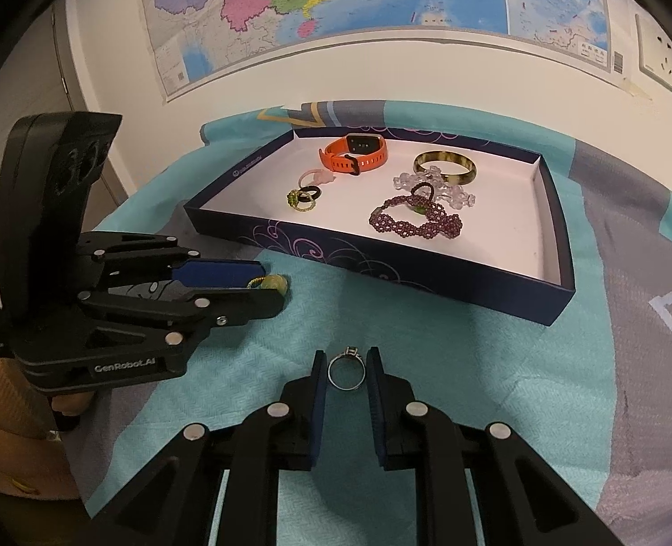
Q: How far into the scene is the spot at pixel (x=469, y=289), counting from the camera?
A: 5in.
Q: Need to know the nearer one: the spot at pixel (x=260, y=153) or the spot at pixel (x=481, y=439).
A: The spot at pixel (x=481, y=439).
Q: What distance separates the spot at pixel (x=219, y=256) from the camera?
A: 8in.
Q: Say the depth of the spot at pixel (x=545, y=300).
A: 4in.
